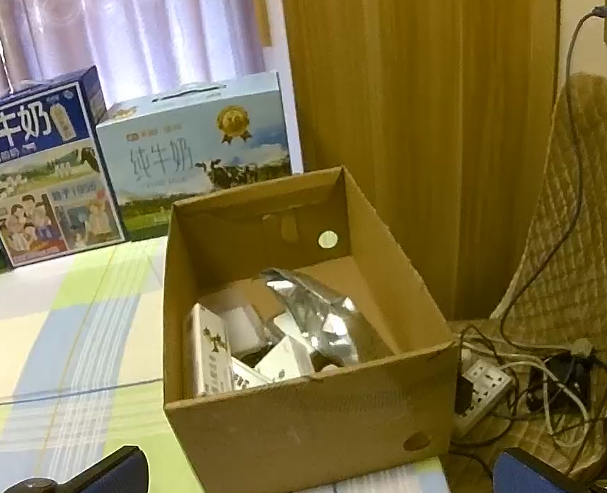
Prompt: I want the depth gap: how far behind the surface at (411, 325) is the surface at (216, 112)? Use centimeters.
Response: 25.9

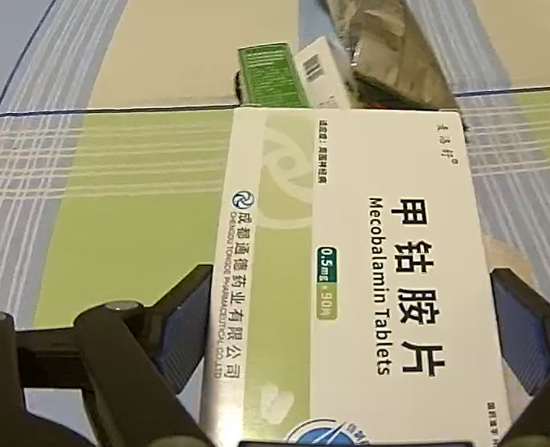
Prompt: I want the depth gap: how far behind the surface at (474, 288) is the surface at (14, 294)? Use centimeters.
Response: 16.0

